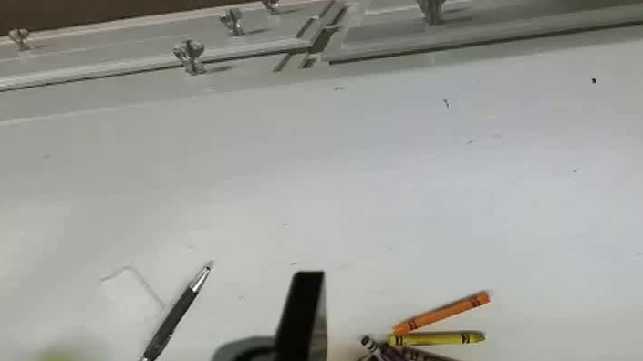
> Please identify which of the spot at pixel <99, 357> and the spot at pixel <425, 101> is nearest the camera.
spot at pixel <425, 101>
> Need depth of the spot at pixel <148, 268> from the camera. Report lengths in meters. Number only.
0.598
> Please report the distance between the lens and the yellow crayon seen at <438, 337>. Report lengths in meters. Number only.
0.587
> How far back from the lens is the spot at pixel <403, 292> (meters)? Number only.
0.581
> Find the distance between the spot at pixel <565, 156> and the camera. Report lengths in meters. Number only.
0.521
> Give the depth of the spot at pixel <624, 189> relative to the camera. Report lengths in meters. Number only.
0.524
